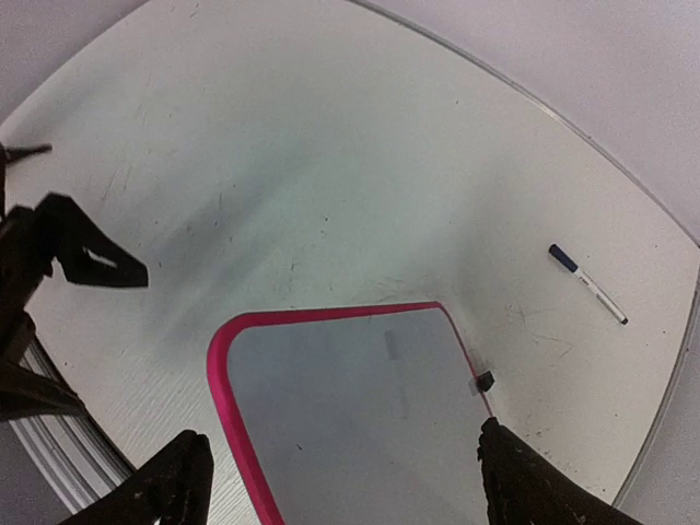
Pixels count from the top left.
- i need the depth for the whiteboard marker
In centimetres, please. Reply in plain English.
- The camera is separated from the whiteboard marker by 40.0 cm.
